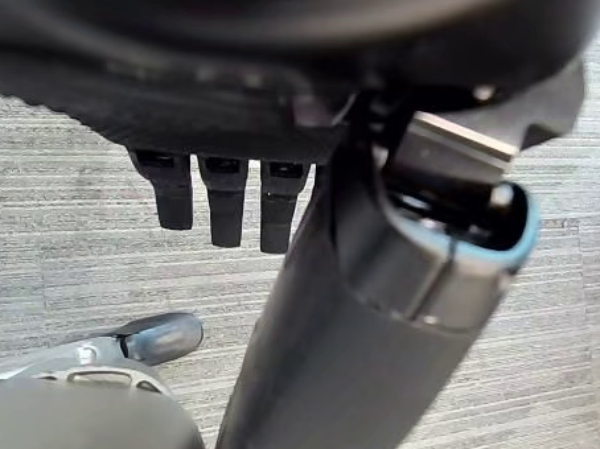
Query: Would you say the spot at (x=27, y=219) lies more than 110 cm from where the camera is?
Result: No
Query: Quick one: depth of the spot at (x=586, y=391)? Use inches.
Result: Roughly 28.9 in.
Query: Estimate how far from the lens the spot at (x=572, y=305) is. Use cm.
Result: The depth is 75.7 cm.
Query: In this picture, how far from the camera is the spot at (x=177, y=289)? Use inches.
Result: I'd estimate 23.0 in.
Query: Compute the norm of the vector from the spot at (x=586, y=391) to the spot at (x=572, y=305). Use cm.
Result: Roughly 16.0 cm in a straight line.
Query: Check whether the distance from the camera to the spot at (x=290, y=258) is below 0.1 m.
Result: Yes
